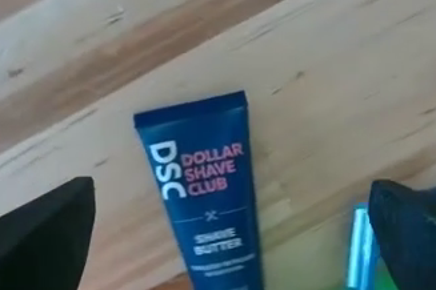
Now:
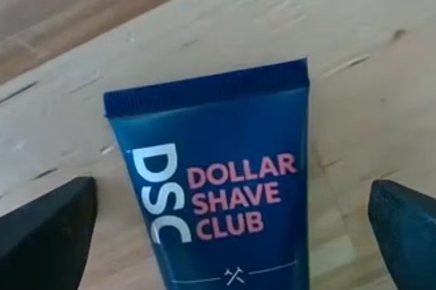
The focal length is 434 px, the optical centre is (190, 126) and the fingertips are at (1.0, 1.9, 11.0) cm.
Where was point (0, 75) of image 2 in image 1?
[78, 105]
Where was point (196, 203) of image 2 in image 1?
[187, 174]
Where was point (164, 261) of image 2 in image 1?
[170, 209]
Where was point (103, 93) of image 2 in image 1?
[133, 114]
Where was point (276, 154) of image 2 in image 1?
[231, 144]
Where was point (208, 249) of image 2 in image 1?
[196, 200]
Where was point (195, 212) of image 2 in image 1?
[187, 179]
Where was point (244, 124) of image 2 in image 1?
[212, 128]
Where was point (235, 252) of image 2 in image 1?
[211, 201]
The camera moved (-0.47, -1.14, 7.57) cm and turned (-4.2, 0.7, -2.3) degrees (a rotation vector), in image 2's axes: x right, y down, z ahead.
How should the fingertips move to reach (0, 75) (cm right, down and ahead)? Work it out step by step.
Same point in image 1: (78, 105)
Lens distortion: small
Without the rotation = (78, 105) rotated by (4.2, -0.7, 2.3) degrees = (73, 68)
Disparity in x = 73 - 0 = 73 px
Pixels from centre = 73 - 190 = -117 px
Depth = (focal length × move right - pixels from centre × move ahead) / disparity = (434 × (-0.47) - (-117) × 7.57) / 73 = (-203.98 - (-885.69)) / 73 = 681.71 / 73 = 9.3 cm
Right of the camera = (x - centre x) × depth / focal length = (0 - 190) × 9.3 / 434 = -4.1 cm
Down from the camera = (y - centre y) × depth / focal length = (75 - 126) × 9.3 / 434 = -1.1 cm
From the fingertips = (right, down, depth) - fingertips = (-4.1, -1.1, 9.3) - (1.0, 1.9, 11.0) = (-5.1, -3.0, -1.7) cm
Is that point where the fingertips would close? no
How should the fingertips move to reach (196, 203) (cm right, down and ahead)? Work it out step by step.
Same point in image 1: (187, 174)
Lens distortion: small
Without the rotation = (187, 174) rotated by (4.2, -0.7, 2.3) degrees = (180, 142)
Disparity in y = 142 - 203 = -61 px
Pixels from centre = 142 - 126 = 16 px
Depth = (focal length × move down - pixels from centre × move ahead) / disparity = (434 × (-1.14) - 16 × 7.57) / (-61) = (-494.76 - 121.12) / (-61) = -615.88 / (-61) = 10.1 cm
Right of the camera = (x - centre x) × depth / focal length = (196 - 190) × 10.1 / 434 = 0.1 cm
Down from the camera = (y - centre y) × depth / focal length = (203 - 126) × 10.1 / 434 = 1.8 cm
From the fingertips = (right, down, depth) - fingertips = (0.1, 1.8, 10.1) - (1.0, 1.9, 11.0) = (-0.9, -0.1, -0.9) cm
Is that point where the fingertips would close? yes
